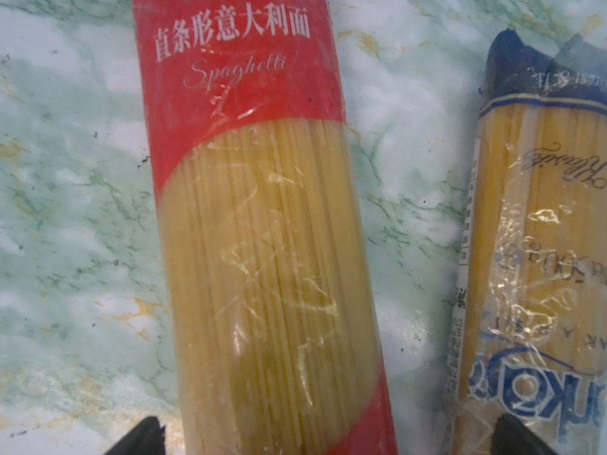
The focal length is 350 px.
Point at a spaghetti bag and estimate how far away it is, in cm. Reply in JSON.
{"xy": [290, 444], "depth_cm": 11.6}
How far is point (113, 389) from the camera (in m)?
0.146
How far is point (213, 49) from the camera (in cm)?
12.7
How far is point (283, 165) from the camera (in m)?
0.127
